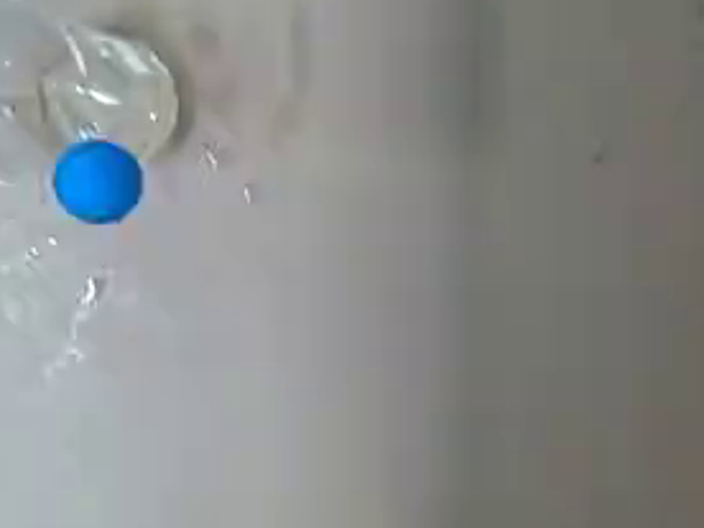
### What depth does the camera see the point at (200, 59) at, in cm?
~60.9 centimetres

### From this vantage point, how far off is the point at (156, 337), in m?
~0.629 metres

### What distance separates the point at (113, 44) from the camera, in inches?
~24.3 inches

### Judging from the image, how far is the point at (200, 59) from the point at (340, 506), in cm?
~28.1 centimetres

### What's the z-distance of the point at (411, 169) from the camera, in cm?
~58.8 centimetres

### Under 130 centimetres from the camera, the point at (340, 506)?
yes

